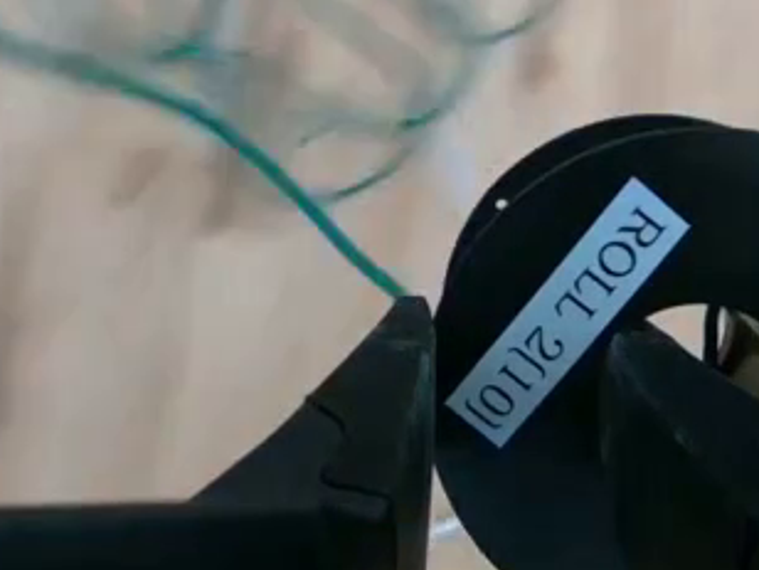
Please estimate the real-world length of the ROLL label at (637, 233), taking its longest visible dimension. (in cm) Reply in plain English.
=> Looks like 3.8 cm.
